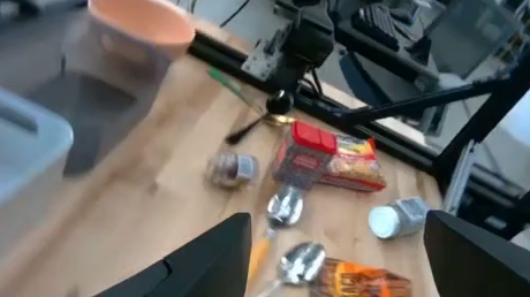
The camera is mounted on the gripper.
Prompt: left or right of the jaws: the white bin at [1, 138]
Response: Left.

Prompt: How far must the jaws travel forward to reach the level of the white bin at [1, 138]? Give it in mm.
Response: 230 mm or so.

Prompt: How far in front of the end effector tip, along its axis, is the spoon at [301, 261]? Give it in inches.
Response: I'd say 10.1 in.

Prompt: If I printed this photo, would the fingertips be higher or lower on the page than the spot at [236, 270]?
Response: In the photo, the fingertips appear higher than the spot at [236, 270].

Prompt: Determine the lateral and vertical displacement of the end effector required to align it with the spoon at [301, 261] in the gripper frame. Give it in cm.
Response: To line the gripper up with the spoon at [301, 261] in its own frame, it should move 1.7 cm to the left and 19.2 cm down.

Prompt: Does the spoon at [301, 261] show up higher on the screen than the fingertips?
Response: No.

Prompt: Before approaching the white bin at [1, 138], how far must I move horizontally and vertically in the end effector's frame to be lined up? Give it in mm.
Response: Shift 292 mm to the left and 41 mm down.

